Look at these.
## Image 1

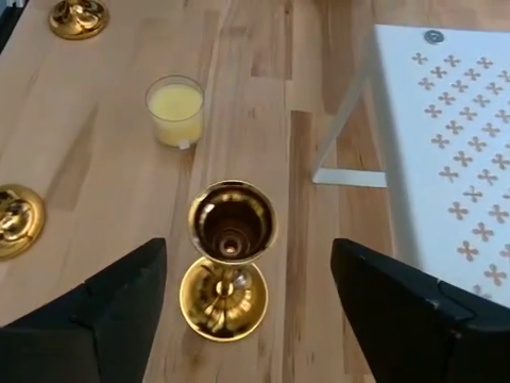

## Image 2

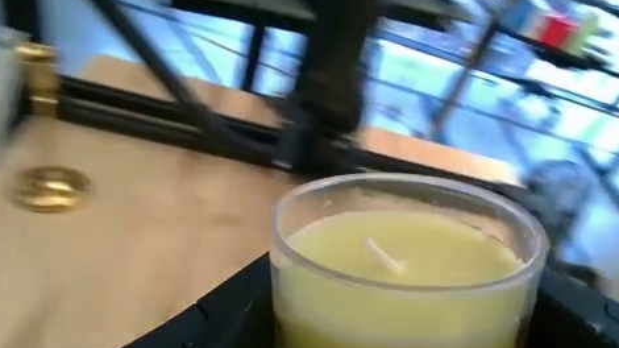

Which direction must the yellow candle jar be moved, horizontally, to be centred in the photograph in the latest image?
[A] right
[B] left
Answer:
B
